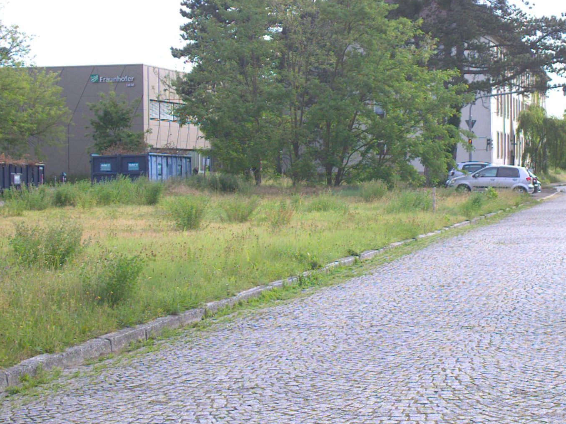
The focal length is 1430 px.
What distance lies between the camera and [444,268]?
69.0ft

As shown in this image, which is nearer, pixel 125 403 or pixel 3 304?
pixel 125 403

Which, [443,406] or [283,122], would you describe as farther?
[283,122]

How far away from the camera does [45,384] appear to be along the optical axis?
1062 centimetres

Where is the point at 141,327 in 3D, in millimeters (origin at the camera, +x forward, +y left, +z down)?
(13378, 1327, 1080)

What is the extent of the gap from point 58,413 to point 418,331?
4.87 metres

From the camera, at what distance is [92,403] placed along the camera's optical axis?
30.8ft

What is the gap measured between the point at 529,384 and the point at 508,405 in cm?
72

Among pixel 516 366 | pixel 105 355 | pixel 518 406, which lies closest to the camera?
pixel 518 406

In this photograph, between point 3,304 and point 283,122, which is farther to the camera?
point 283,122

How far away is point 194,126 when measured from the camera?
64.0 m

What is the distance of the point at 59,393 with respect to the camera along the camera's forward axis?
10143mm

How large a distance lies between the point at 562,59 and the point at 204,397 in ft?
231

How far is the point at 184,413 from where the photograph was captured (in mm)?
8882

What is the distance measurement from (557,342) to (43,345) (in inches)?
170

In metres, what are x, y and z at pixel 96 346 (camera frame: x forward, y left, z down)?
(12.22, 1.60, 1.14)

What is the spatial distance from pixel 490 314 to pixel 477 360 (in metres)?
3.49

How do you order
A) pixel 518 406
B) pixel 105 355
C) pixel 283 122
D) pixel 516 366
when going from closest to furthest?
pixel 518 406 < pixel 516 366 < pixel 105 355 < pixel 283 122

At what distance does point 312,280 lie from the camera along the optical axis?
19532 millimetres

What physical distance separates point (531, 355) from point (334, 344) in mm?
1830

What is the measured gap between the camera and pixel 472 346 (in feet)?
39.3

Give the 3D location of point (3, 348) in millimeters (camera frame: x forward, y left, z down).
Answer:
(11292, 2208, 1069)

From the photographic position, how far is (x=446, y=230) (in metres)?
32.6
